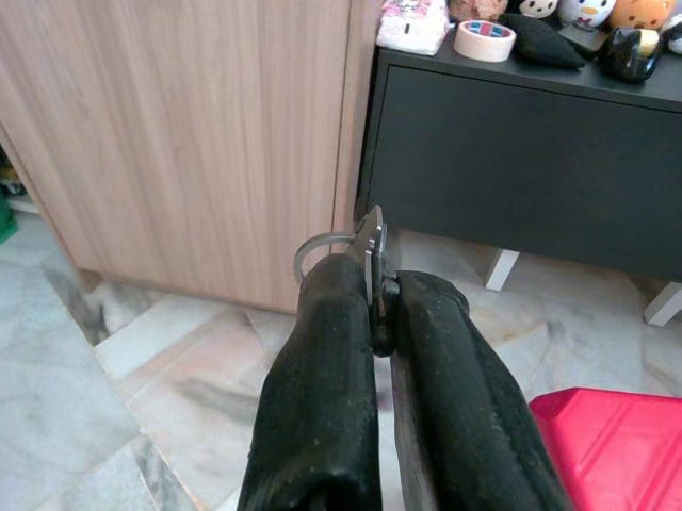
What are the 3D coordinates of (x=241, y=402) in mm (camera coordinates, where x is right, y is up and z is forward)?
(-194, -278, 813)

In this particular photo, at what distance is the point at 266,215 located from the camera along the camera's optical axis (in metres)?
0.699

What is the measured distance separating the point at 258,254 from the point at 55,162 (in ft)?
1.179

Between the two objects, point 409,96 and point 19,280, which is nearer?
point 409,96

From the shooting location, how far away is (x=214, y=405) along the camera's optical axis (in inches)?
31.74

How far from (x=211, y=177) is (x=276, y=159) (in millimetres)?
118

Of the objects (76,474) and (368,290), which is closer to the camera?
(368,290)

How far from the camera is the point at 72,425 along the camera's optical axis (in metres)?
0.757

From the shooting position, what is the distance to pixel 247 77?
534 mm

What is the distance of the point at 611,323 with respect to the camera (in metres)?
1.039

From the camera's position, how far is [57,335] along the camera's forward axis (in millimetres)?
878

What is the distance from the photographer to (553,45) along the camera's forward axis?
0.671 meters

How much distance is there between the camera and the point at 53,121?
641 millimetres

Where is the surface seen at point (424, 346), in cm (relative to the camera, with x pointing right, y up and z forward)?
(1.2, -1.4, 6.6)

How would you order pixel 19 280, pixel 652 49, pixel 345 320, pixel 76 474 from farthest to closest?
1. pixel 19 280
2. pixel 76 474
3. pixel 652 49
4. pixel 345 320

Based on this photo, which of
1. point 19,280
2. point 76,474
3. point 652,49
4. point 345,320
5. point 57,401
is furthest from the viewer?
point 19,280

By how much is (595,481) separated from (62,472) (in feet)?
2.549

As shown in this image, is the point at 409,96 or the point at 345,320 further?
the point at 409,96

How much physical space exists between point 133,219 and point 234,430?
1.377 feet

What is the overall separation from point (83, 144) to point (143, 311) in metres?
0.404

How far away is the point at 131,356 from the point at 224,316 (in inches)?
7.73

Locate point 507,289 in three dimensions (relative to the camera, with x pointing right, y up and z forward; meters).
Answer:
(0.413, -0.084, 1.087)

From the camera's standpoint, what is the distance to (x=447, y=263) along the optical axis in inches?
44.68
